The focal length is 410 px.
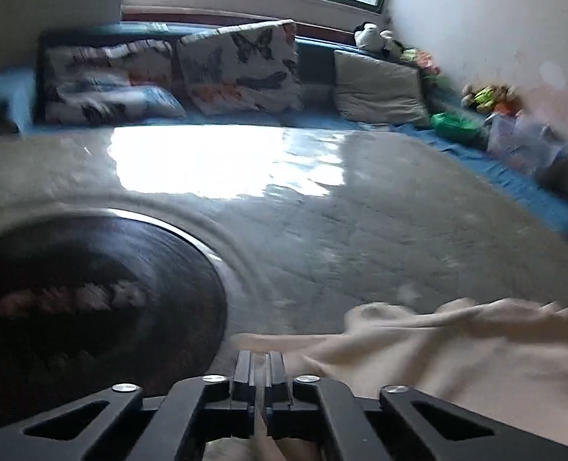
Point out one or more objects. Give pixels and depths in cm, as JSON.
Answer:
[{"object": "cream cloth", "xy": [475, 359], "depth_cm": 23.6}, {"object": "dark round inset", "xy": [71, 315], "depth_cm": 22.9}]

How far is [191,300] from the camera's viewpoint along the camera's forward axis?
26.5 centimetres

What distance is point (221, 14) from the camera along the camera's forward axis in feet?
7.430

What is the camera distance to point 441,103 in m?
2.370

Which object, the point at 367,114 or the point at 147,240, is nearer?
the point at 147,240

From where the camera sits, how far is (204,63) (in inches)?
71.18

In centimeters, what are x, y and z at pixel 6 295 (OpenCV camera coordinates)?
(-18.8, 4.1, 22.8)

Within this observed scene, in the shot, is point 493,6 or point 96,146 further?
point 493,6

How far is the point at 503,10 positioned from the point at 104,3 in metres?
2.248

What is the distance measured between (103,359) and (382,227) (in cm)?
28.7

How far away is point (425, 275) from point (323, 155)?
0.260m

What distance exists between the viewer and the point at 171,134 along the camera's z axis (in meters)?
0.524

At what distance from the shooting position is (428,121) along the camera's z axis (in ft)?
7.226

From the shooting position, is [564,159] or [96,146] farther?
[564,159]

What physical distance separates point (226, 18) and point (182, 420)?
8.371 ft

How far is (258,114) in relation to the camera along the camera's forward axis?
187.4 centimetres

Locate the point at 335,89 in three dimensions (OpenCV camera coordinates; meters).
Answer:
(0.297, -0.803, 2.212)

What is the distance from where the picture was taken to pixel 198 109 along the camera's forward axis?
1802 mm
